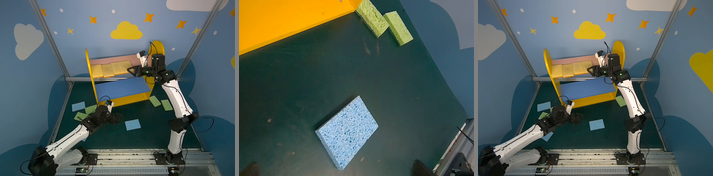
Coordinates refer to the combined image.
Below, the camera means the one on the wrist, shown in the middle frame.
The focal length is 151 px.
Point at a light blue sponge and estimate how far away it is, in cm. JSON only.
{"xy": [347, 132], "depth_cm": 28.1}
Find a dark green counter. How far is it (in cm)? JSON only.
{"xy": [240, 118], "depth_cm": 22.3}
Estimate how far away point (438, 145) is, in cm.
42.6
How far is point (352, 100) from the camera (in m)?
0.31
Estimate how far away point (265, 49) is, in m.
0.28
